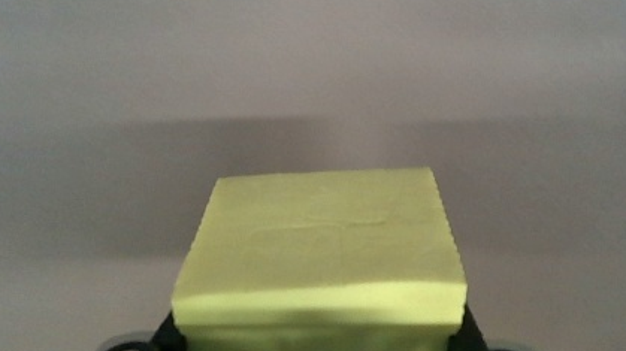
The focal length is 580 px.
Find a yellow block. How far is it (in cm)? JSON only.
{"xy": [320, 290], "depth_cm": 11.9}
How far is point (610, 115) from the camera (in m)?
0.269
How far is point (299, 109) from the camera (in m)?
0.263
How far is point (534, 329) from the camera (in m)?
0.304
